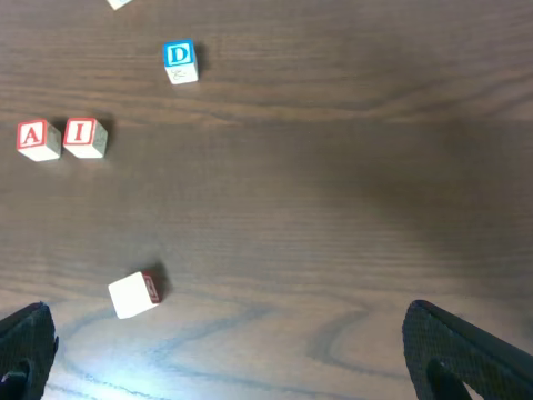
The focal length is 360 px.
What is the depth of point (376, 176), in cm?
34.0
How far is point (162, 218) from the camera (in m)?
0.351
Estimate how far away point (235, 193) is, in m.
0.350
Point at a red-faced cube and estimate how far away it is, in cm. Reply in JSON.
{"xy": [38, 135], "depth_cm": 35.7}
